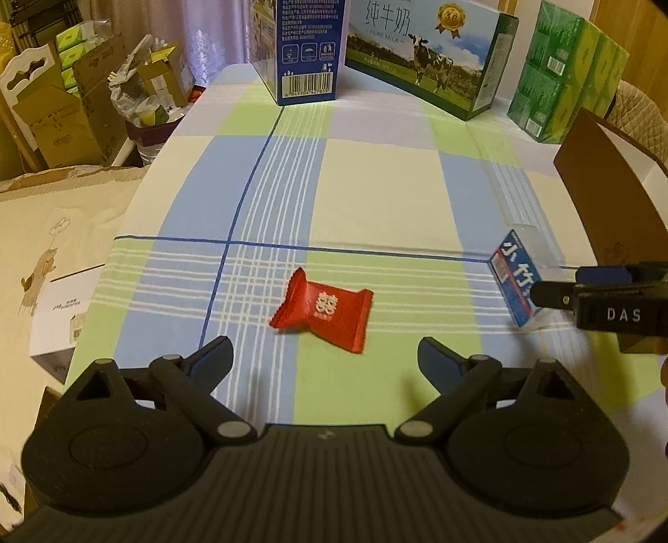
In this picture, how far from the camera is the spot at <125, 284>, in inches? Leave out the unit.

9

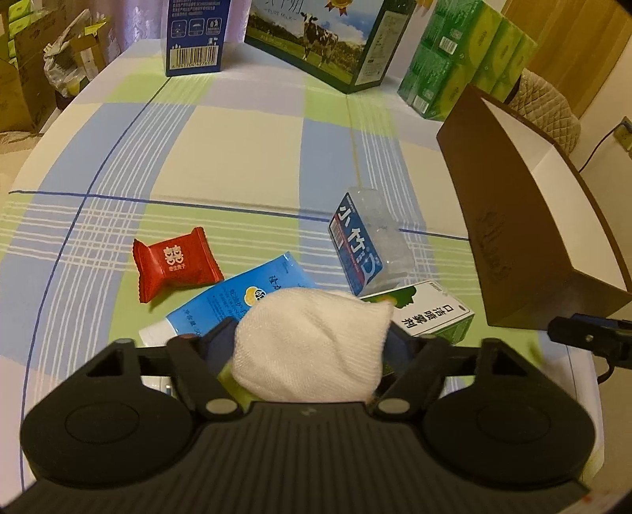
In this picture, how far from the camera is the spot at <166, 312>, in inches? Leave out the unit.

8

